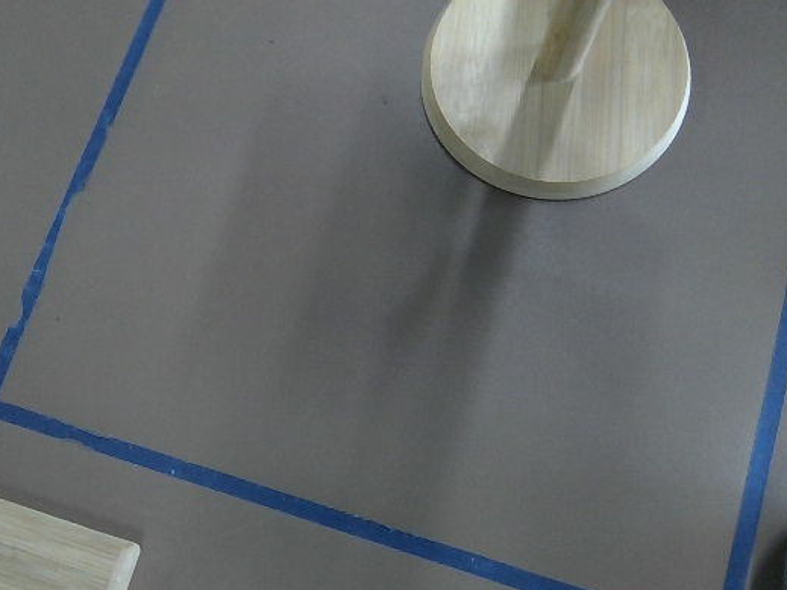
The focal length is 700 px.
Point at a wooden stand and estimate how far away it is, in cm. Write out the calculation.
Position in the image: (555, 97)
Opposite edges: (423, 99), (687, 99)
Apparent size = 687 − 423 = 264 px
True size ≈ 14.6 cm
Depth = focal length × true size / apparent size = 700 × 14.6 / 264 = 38.7 cm
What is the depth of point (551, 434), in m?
0.366
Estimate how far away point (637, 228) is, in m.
0.387
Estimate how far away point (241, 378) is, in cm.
37.9
